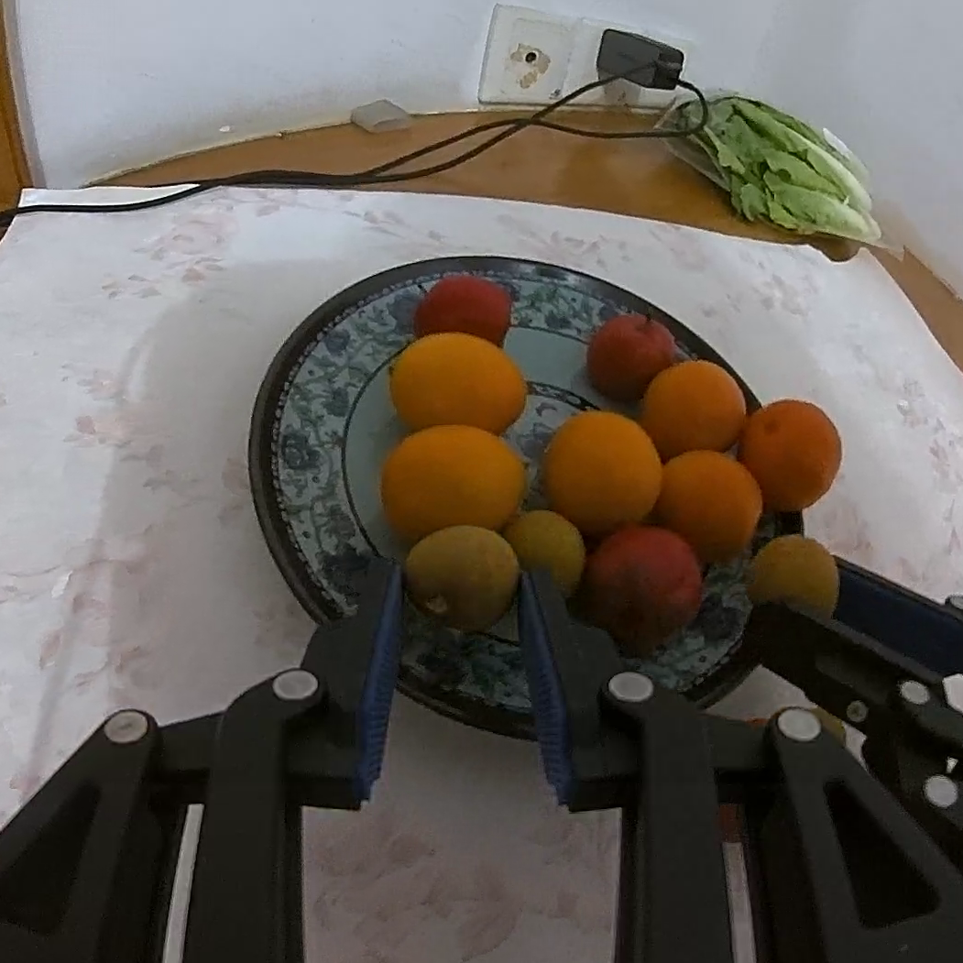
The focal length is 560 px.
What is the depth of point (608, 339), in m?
0.183
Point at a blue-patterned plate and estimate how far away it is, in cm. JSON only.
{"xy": [322, 431], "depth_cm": 16.3}
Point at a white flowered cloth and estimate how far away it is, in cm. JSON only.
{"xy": [53, 554], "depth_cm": 12.9}
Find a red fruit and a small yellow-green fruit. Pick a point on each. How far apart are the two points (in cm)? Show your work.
Red fruit: pixel (643, 575), depth: about 12.3 cm
Small yellow-green fruit: pixel (547, 542), depth: about 13.3 cm
Gap in the image plane: about 2.3 cm
Depth gap = 13.3 - 12.3 = 1.0 cm
Distance = sqrt(gap in the image plane^2 + depth gap^2) = sqrt(2.3^2 + 1.0^2) = 2.5 cm
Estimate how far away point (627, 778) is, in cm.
6.4
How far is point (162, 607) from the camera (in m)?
0.128
